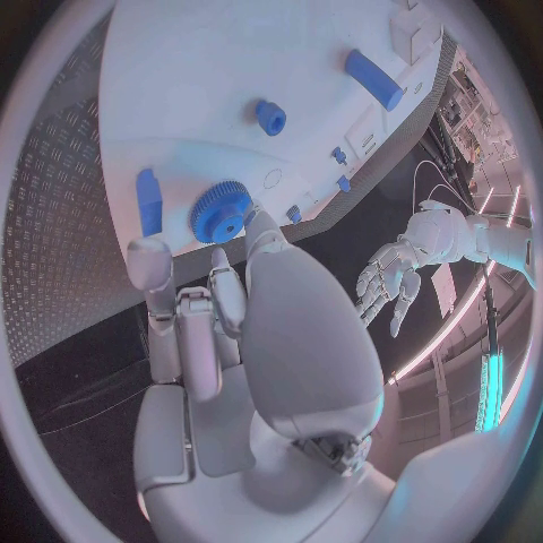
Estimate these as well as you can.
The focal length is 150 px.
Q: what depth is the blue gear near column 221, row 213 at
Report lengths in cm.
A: ~11.5 cm.
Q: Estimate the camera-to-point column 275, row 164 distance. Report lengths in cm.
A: ~13.1 cm.
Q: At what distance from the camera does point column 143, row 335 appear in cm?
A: ~48.0 cm.
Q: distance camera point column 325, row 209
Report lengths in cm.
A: ~37.5 cm.
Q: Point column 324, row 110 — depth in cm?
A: ~8.9 cm.
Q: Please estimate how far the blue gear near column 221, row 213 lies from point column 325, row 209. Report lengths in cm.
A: ~33.5 cm.
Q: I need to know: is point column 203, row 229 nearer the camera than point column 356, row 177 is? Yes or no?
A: Yes.
